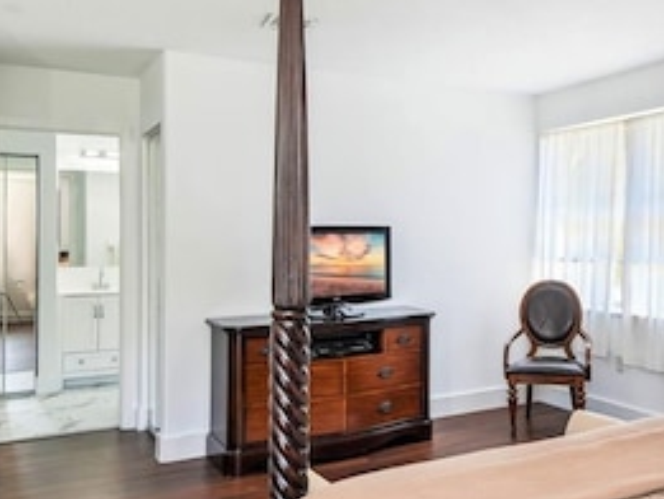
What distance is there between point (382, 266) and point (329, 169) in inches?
30.5

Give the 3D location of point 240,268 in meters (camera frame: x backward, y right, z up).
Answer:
(-4.79, -0.55, -0.11)

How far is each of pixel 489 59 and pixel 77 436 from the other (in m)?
3.79

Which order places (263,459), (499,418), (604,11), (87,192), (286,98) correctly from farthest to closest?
(87,192) → (499,418) → (263,459) → (604,11) → (286,98)

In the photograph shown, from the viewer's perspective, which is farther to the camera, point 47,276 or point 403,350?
point 47,276

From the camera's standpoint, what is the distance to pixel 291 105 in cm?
197

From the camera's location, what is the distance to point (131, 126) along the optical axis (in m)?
5.38

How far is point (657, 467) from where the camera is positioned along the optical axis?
6.21 ft

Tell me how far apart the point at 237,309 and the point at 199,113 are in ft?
4.17

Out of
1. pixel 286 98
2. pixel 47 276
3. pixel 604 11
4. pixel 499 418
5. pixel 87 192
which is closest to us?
pixel 286 98

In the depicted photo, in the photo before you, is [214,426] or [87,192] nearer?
[214,426]

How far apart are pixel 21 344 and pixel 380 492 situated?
21.2 feet

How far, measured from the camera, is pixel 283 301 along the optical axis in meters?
1.97

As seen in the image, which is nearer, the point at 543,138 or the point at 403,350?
the point at 403,350

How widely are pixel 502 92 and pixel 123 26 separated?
292 cm

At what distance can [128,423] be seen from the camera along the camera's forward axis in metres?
5.44

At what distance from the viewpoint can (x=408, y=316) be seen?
15.6 ft

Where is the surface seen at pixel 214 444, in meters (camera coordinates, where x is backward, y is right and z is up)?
(-4.58, -0.67, -1.17)

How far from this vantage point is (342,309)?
488 cm

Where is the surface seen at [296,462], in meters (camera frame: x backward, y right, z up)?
(-2.00, -0.08, -0.57)

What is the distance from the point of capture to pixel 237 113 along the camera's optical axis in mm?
4718

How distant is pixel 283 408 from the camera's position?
1.98 m

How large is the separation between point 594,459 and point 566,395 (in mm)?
3691
